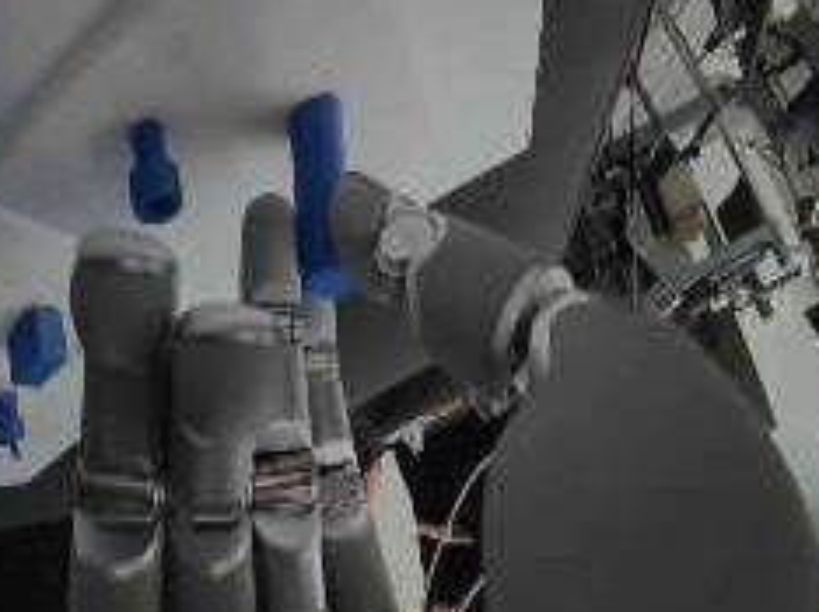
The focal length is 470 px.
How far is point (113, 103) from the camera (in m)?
0.10
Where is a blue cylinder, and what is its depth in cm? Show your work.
Position in the image: (159, 190)
Edge pixels: (155, 120), (155, 222)
Span in the image = 222 - 120 = 102 px
Real span ≈ 2.2 cm
Distance = focal length × real span / span in the image = 470 × 2.2 / 102 = 10.1 cm
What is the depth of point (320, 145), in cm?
12.6
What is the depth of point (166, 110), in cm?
10.7
